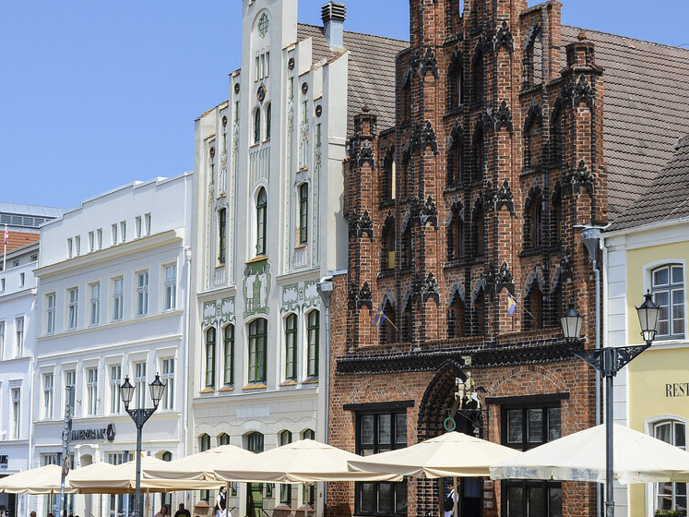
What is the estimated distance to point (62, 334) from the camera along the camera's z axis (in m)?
57.3

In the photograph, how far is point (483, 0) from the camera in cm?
3859

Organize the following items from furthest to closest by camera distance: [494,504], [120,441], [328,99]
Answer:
[120,441], [328,99], [494,504]

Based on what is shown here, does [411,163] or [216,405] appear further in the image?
[216,405]

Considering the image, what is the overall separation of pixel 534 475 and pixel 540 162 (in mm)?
10447

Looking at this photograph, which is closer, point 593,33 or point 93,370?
point 593,33

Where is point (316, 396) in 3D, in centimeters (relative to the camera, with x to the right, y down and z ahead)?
(-80, 397, 4317)

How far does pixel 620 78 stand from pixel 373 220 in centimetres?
764

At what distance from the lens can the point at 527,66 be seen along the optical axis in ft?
123

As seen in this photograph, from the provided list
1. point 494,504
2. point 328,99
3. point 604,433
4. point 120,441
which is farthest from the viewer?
point 120,441

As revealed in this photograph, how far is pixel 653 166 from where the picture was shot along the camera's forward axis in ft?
121

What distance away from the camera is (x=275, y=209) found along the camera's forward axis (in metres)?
45.8

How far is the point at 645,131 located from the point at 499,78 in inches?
153

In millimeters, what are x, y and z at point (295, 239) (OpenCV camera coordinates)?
(-1468, -568, 45055)

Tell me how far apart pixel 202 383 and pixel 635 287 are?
19206 mm

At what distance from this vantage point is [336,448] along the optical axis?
39004mm

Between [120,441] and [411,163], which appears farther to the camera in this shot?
[120,441]

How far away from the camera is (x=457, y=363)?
1492 inches

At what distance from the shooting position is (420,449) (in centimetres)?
3260

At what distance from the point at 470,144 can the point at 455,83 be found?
1.97m

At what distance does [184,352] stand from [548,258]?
57.6ft

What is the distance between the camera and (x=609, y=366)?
25938 mm

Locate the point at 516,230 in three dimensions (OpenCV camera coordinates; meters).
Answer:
(4.23, -0.69, 37.10)
